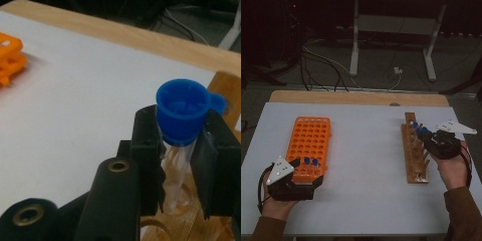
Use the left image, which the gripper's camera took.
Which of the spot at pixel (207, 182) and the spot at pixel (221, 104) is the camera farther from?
Given the spot at pixel (207, 182) and the spot at pixel (221, 104), the farther one from the lens is the spot at pixel (221, 104).
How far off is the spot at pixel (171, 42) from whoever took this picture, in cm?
From the lens, the spot at pixel (171, 42) is about 46 centimeters away.
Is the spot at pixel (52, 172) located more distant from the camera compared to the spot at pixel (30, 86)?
nope
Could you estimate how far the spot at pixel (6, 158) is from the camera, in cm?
From the viewpoint of this photo, the spot at pixel (6, 158) is 30 centimeters away.
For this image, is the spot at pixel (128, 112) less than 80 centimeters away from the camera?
yep
